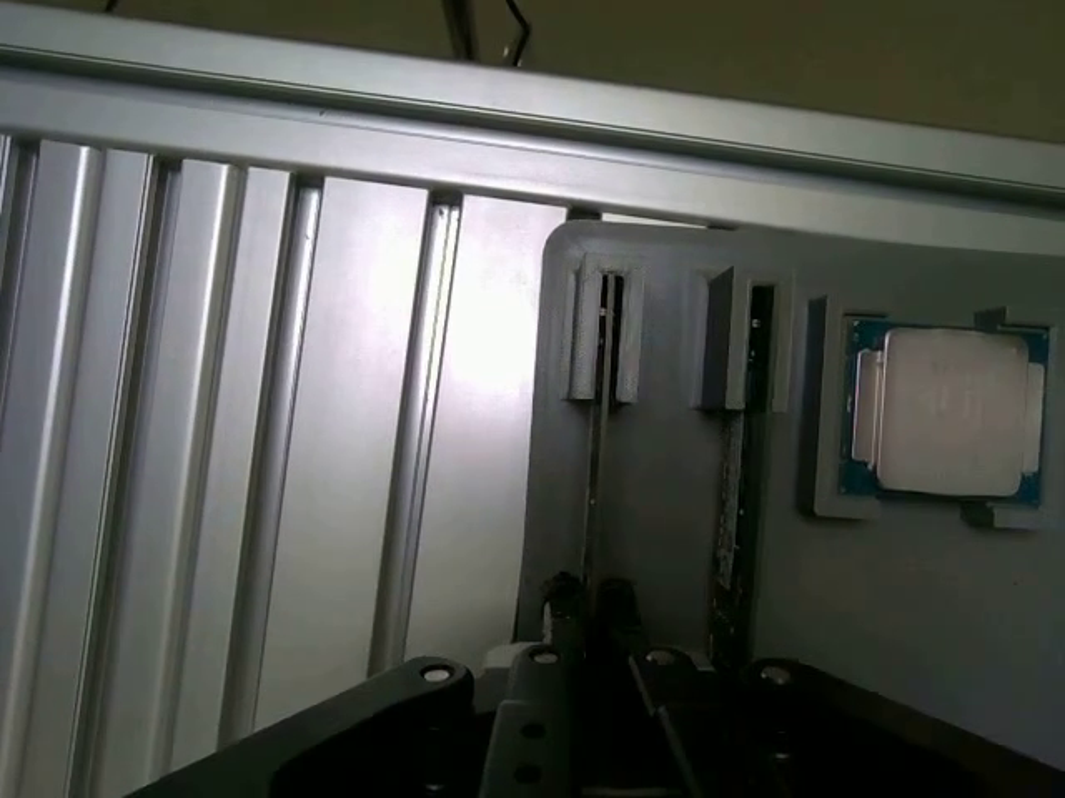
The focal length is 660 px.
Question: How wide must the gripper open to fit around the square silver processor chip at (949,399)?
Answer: About 5.0 centimetres

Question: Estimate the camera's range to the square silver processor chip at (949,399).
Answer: About 17.2 centimetres

